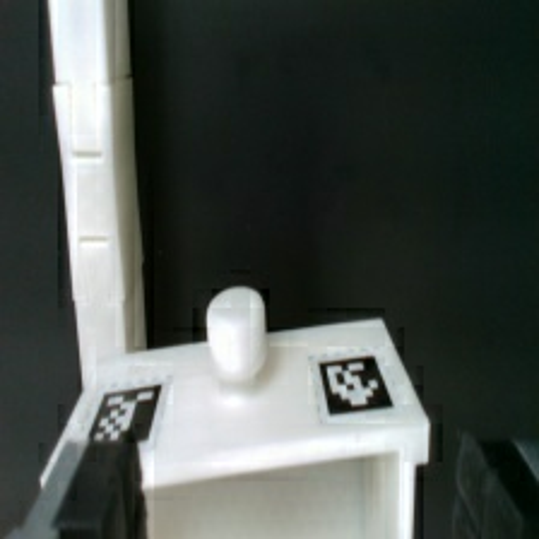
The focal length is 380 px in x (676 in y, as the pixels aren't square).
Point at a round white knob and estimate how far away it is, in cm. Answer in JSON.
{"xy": [237, 333], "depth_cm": 11.3}
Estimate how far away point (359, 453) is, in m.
0.111
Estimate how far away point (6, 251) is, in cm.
18.9
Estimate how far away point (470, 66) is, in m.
0.182
